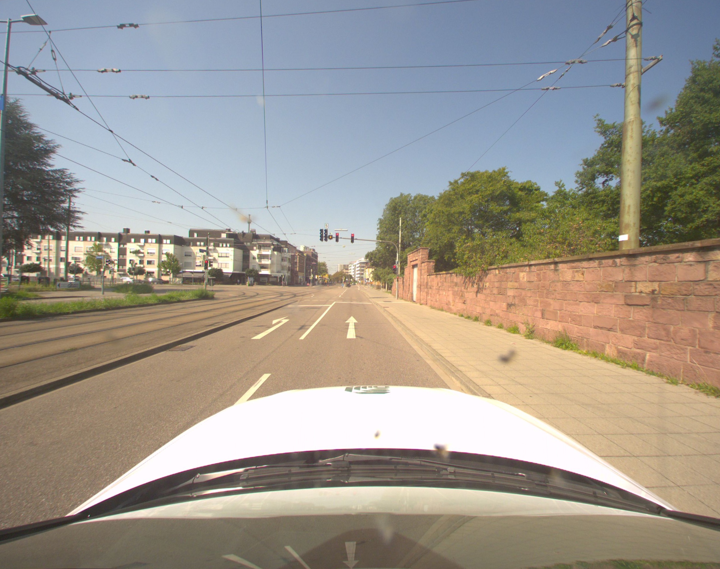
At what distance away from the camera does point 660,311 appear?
401cm

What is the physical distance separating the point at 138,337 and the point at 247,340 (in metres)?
2.71

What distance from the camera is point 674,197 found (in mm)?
15275

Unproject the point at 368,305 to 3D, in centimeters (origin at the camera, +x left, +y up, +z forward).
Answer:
(-59, -140, 1882)

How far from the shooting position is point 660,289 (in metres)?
3.99

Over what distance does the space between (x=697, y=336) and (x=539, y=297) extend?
3.14m

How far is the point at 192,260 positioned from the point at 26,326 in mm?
74811

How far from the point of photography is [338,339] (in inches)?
291

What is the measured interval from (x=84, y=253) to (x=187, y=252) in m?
19.6

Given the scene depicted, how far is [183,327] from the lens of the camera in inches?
345

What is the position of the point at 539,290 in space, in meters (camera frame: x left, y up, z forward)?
(-4.44, -0.15, 6.66)

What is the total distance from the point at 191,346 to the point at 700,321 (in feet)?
30.5

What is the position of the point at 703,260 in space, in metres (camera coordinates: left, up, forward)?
(-4.53, 0.32, 3.52)

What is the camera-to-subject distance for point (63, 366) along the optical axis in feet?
15.5

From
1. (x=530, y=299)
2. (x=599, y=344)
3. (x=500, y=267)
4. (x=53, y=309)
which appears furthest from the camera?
(x=53, y=309)

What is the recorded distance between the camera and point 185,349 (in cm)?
655

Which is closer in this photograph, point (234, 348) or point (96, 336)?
point (234, 348)

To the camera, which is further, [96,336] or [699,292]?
[96,336]

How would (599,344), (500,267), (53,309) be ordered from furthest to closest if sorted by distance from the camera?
1. (53,309)
2. (500,267)
3. (599,344)

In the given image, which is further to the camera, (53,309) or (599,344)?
(53,309)

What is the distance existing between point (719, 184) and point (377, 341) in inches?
864

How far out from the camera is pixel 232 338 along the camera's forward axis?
770 cm

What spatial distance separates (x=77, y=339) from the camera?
6.79 metres
